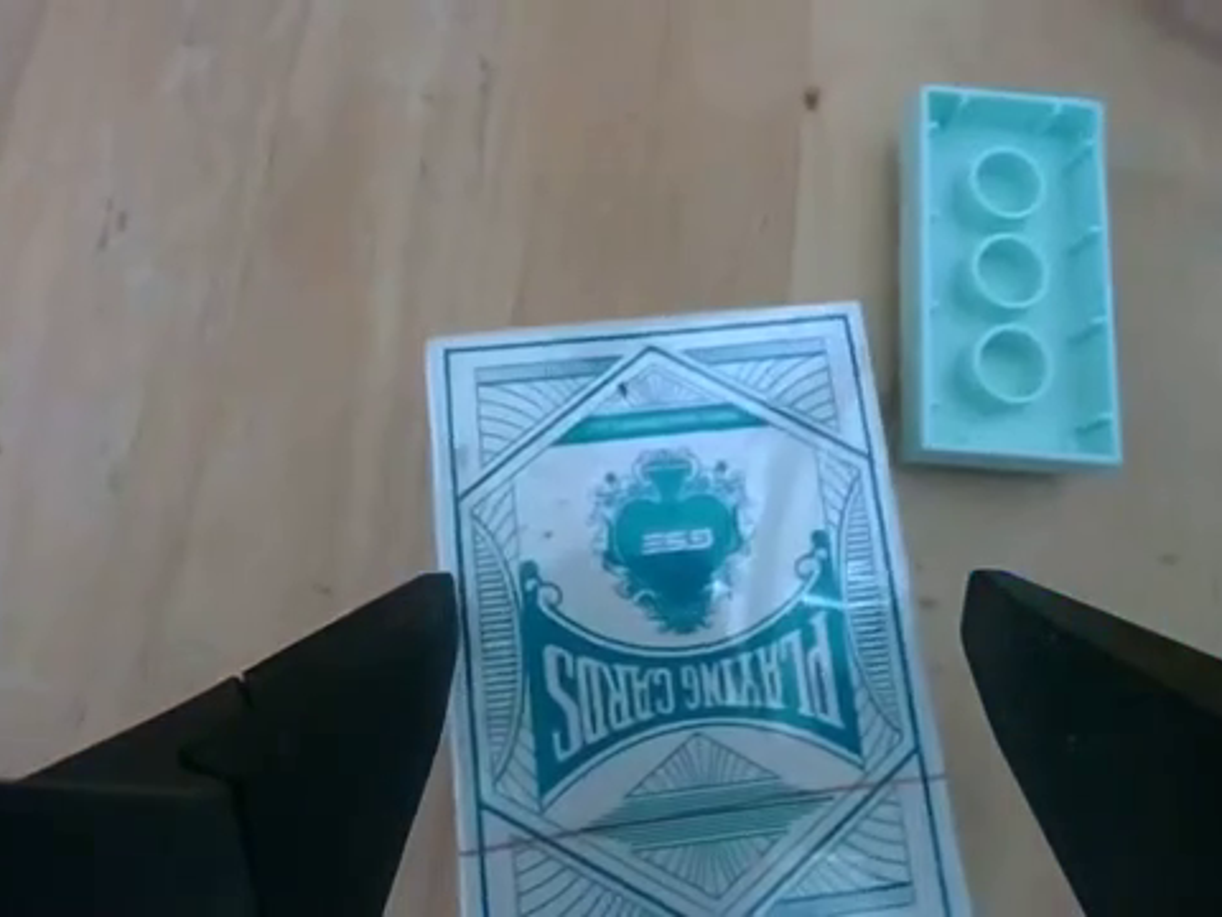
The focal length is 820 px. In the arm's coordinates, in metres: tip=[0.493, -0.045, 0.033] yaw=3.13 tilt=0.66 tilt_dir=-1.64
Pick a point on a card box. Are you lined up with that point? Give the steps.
Card box: at (686, 620)
Going straight down, the gripper lands at: (704, 604)
Offset right in the image ≈ -0.003 m
Offset up in the image ≈ -0.002 m
Image right, in the arm's axes = (cos(yaw), sin(yaw)) = (cos(3.13), sin(3.13)) = (-1.000, 0.012)
Image up, in the arm's axes = (-sin(yaw), cos(yaw)) = (-0.012, -1.000)
Move = offset right · image right + offset up · image up = -0.003 · (-1.000, 0.012) + (-0.002) · (-0.012, -1.000) = (0.003, 0.002) m
Target = tip + move = (0.493, -0.045) + (0.003, 0.002) = (0.496, -0.043) m
Length of the move = √(0.003² + 0.002²) = 0.004 m
Lined up (within 0.02 m)? 0.004 < 0.02, so yes
